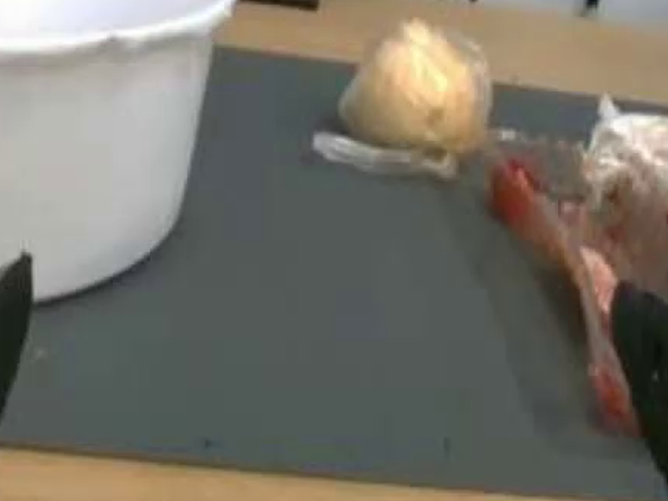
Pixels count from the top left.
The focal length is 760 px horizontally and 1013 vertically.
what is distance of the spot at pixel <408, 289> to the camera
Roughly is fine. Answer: 37 centimetres.
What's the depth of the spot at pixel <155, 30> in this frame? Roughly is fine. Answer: 28 centimetres.
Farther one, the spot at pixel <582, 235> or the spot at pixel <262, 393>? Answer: The spot at pixel <582, 235>.
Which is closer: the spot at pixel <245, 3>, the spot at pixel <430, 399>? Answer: The spot at pixel <430, 399>.
